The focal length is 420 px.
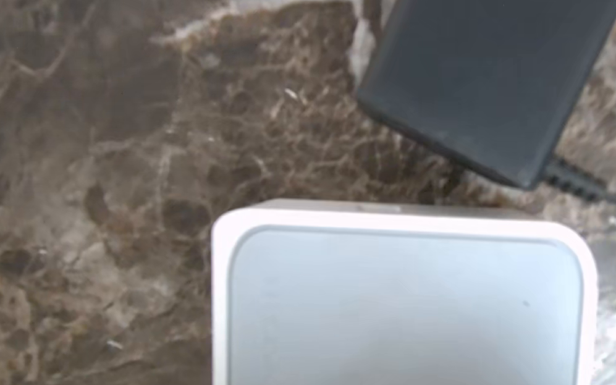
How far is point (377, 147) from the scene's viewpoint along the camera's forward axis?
9.3cm

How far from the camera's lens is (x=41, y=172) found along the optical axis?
0.110m

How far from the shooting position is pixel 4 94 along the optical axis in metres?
0.110

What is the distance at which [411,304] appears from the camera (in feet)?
0.228

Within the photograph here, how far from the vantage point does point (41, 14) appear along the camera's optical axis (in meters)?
0.107

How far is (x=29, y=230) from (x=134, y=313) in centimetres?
3.0

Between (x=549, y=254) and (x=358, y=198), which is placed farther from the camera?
(x=358, y=198)

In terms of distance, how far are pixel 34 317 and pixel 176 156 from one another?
0.050 meters

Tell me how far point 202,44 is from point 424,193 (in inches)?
2.30

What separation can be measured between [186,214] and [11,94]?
0.046 m

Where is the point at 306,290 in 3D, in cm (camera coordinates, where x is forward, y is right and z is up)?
(7.3, 0.0, -1.6)

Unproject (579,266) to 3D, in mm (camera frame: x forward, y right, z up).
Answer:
(64, 48, -12)

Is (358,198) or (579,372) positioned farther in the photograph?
(358,198)

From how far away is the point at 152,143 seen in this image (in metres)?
0.104

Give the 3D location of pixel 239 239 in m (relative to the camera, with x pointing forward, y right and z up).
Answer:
(0.075, -0.011, -0.008)

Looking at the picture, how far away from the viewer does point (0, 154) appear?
11.1 cm

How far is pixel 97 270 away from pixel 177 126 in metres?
0.037

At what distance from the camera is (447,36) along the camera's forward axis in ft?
0.223

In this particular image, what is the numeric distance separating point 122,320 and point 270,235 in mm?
55

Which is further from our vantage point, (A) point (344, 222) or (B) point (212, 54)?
(B) point (212, 54)

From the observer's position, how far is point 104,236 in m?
0.108
